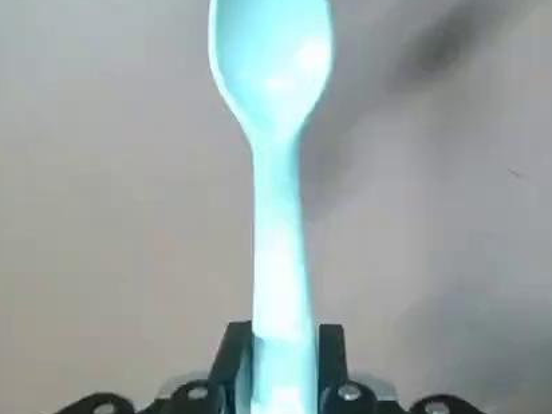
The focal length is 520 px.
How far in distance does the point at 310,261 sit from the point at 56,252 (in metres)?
0.14

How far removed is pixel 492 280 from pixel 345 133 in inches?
3.11

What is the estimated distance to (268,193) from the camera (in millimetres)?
139

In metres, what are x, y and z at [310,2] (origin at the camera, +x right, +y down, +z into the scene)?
(0.009, -0.054, 0.134)

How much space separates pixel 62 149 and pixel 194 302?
9.5cm

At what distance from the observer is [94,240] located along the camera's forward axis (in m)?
0.26

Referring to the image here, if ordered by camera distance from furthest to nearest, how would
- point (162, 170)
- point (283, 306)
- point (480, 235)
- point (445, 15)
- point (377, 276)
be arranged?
point (162, 170) > point (377, 276) > point (480, 235) > point (445, 15) > point (283, 306)

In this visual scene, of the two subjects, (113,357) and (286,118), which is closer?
(286,118)

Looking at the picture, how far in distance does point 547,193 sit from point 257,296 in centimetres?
10.9

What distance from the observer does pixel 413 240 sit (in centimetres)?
19.9

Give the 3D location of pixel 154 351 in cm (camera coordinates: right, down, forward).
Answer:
(-6.0, 7.2, 27.2)

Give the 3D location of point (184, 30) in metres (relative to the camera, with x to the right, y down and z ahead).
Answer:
(-0.037, -0.071, 0.206)

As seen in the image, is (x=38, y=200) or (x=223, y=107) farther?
(x=38, y=200)

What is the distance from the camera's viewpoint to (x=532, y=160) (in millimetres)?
173

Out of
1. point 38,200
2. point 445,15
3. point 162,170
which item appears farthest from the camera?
point 38,200

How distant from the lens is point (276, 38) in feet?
0.45

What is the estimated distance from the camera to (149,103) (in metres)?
0.22

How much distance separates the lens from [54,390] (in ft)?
1.02

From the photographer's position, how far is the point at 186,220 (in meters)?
0.24

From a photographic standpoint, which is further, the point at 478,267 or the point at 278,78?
the point at 478,267

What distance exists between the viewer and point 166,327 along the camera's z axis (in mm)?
263

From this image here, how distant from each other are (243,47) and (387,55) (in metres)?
0.07

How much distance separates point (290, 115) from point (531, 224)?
10.2 cm
